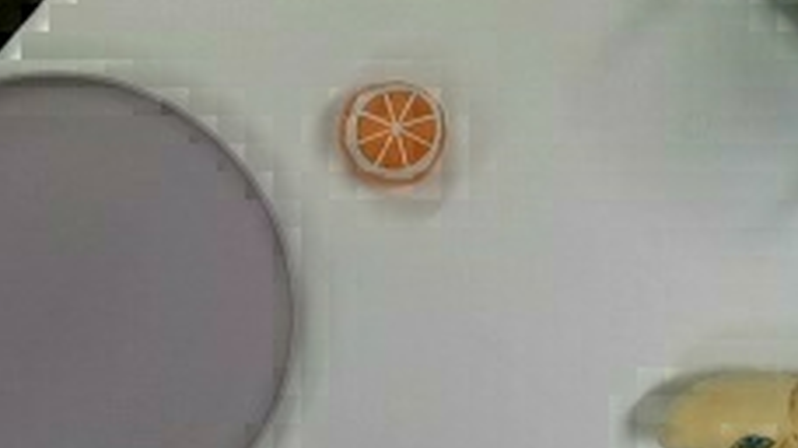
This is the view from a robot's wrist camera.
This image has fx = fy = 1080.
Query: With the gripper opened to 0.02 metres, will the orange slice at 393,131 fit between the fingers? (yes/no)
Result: No
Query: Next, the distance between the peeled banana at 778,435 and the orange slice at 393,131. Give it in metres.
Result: 0.245
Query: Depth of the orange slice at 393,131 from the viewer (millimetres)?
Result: 540
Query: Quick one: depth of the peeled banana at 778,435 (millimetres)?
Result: 540
